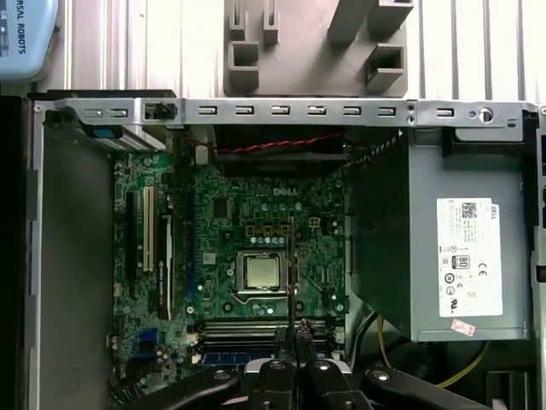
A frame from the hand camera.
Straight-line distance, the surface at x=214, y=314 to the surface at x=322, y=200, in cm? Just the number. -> 16.7
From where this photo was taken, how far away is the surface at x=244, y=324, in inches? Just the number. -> 14.0
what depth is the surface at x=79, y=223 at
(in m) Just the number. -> 0.297
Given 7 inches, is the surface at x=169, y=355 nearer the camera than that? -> No
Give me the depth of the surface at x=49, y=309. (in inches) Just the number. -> 10.0
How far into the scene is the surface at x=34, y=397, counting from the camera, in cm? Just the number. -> 20.2
